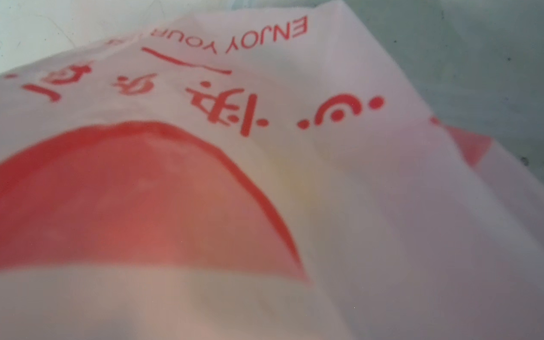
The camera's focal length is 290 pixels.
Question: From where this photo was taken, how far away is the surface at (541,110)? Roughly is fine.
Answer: Around 14cm.

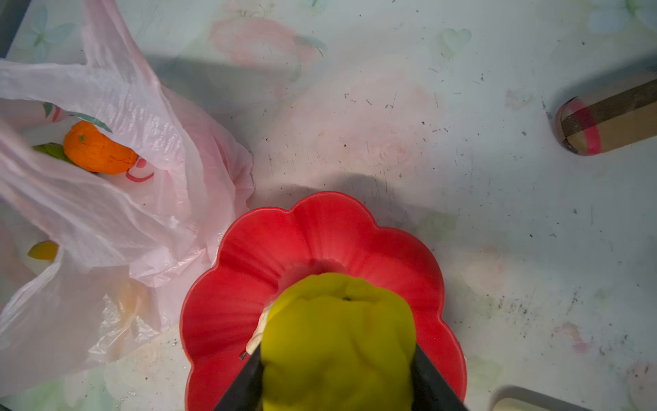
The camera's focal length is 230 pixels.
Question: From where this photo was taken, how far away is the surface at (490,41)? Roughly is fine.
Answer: Around 28cm.

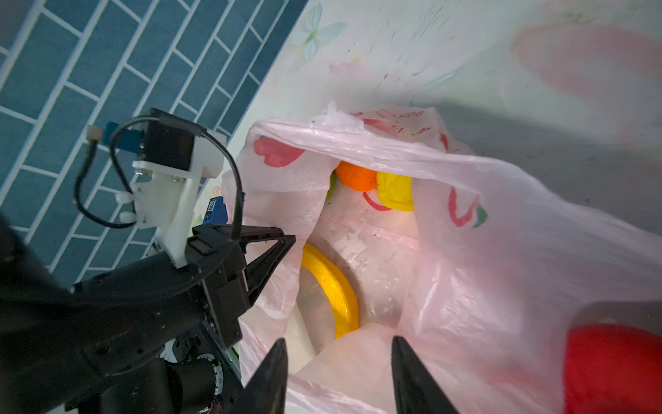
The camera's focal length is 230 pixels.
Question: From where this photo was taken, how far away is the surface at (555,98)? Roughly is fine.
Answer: Around 25cm.

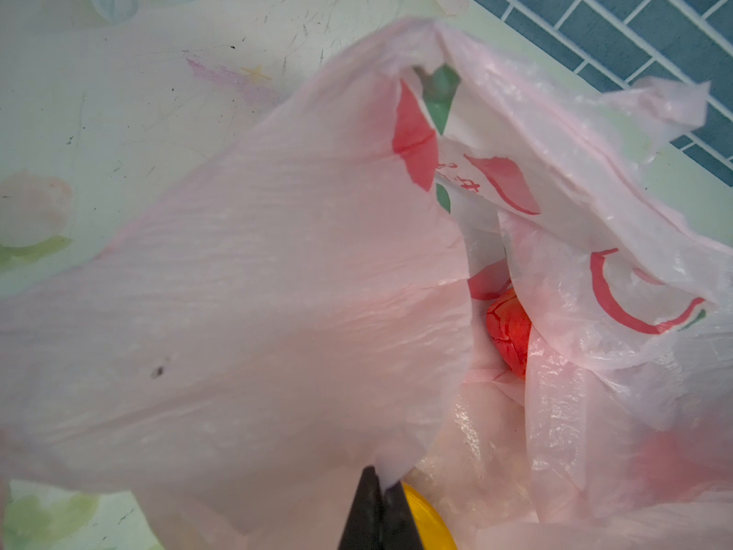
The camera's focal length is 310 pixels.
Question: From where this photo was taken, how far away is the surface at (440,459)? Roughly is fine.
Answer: Around 21cm.

